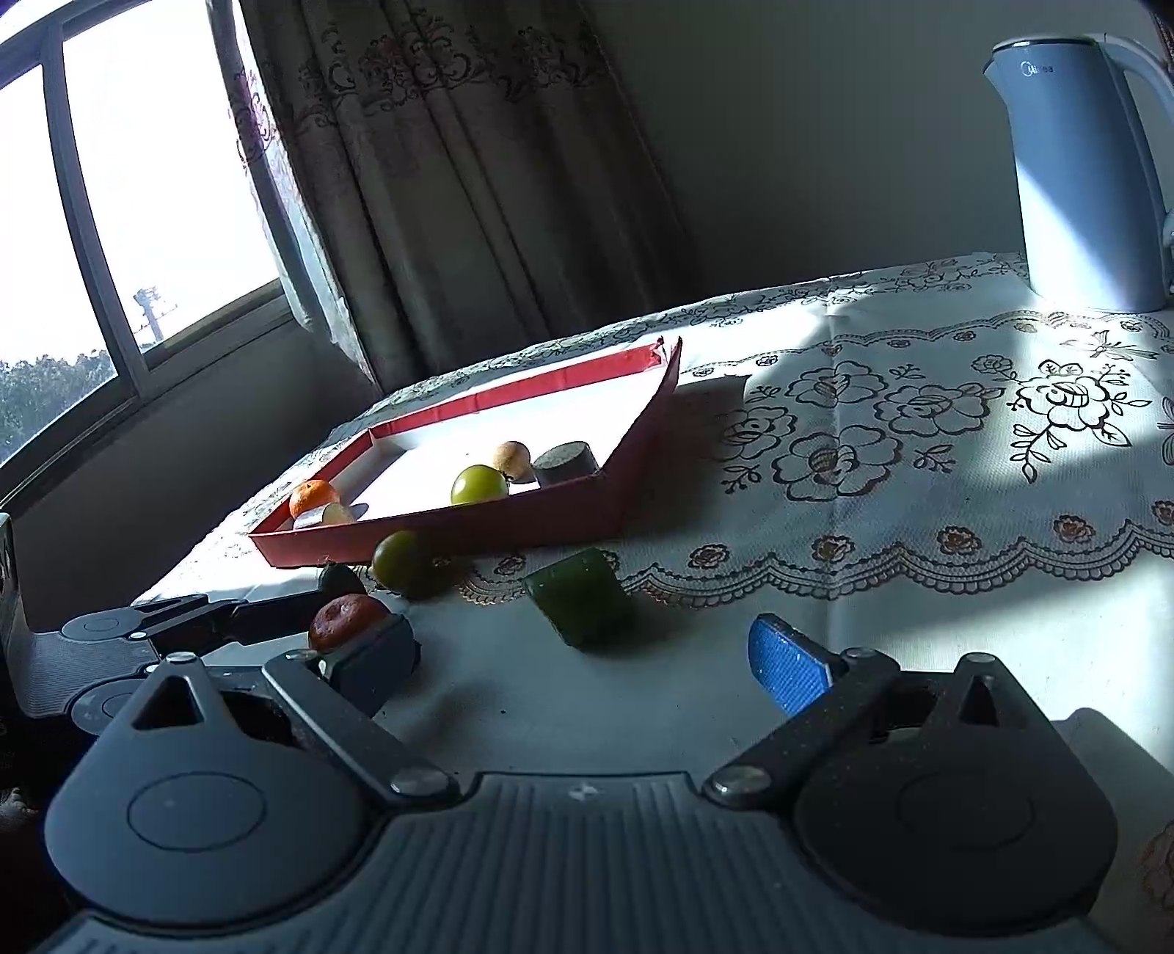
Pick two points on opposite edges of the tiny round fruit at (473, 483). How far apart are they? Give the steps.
True span: about 3.2 cm
Endpoints: (452, 486), (505, 479)
Span in the image = sqrt((505 - 452)^2 + (486 - 479)^2) = 53 px
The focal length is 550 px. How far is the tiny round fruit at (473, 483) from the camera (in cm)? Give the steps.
Depth = focal length * true span / span in the image = 550 * 3.2 / 53 = 33.2 cm
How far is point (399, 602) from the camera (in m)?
0.283
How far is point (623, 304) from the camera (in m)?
1.245
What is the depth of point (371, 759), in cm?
6.1
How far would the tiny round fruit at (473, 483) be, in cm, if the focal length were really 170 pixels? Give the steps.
Depth = focal length * true span / span in the image = 170 * 3.2 / 53 = 10.3 cm
